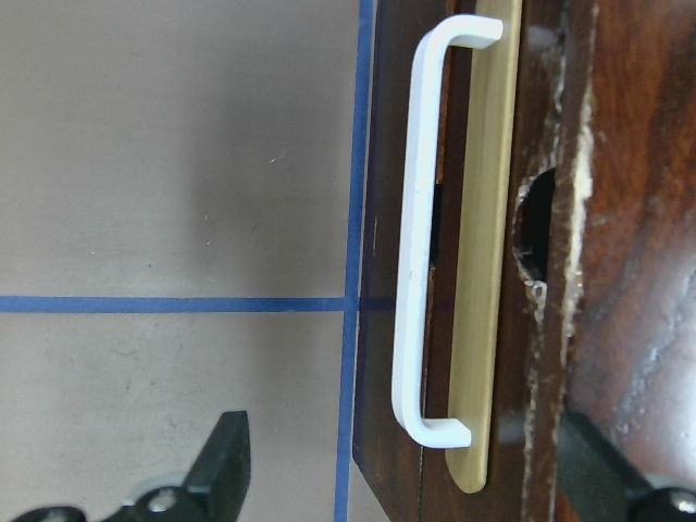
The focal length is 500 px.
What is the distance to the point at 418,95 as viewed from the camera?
18.5cm

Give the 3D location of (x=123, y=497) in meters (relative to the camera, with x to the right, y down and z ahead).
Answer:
(-0.146, 0.150, 0.322)

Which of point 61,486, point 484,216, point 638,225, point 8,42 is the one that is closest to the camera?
point 638,225

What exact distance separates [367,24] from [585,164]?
0.236m

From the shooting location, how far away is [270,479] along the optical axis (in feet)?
1.141

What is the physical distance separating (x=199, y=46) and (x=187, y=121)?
0.047 meters

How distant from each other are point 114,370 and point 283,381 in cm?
10.6

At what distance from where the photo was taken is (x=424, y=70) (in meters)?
0.182

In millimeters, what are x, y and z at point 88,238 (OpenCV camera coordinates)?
(-158, -15, 304)

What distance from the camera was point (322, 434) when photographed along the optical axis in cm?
35.5

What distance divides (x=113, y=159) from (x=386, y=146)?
0.546ft

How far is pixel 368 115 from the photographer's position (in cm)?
34.4

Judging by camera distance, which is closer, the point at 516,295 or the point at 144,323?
the point at 516,295

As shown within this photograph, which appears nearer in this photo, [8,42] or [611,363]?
[611,363]

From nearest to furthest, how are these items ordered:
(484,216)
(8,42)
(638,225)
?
(638,225)
(484,216)
(8,42)

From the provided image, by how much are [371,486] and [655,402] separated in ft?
0.659

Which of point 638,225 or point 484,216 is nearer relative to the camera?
point 638,225

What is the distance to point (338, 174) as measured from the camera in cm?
34.3

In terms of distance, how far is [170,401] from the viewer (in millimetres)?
326

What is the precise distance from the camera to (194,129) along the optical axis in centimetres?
31.6

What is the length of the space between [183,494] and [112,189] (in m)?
0.246

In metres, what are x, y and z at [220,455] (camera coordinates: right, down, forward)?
(-0.031, 0.046, 0.121)

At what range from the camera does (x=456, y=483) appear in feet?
0.685
